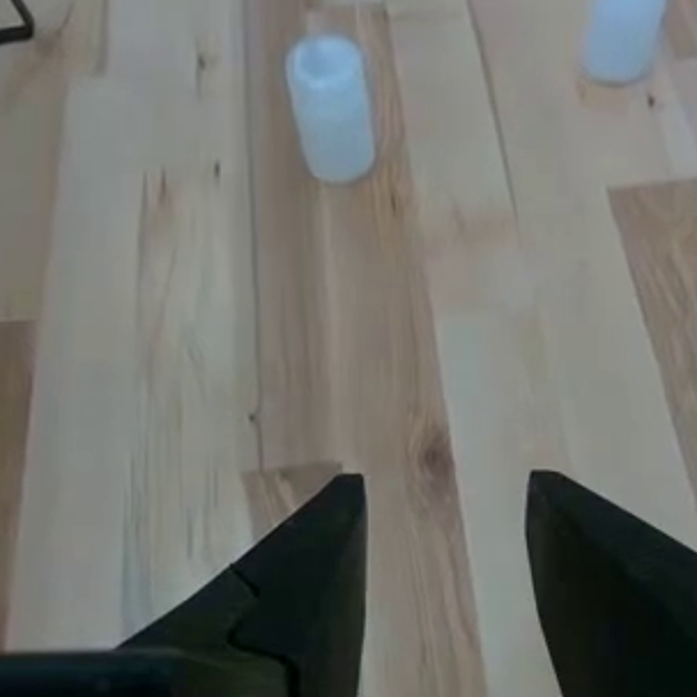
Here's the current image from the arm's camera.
What does the small white bottle at (327, 63) measure across in metres? Roughly is fine. Answer: 0.03
What's the end-to-end length of the small white bottle at (327, 63) in metres? Roughly is fine. Answer: 0.07
Tell me the distance from the camera to the small white bottle at (327, 63). Give it in metres. Roughly is fine. Answer: 0.31
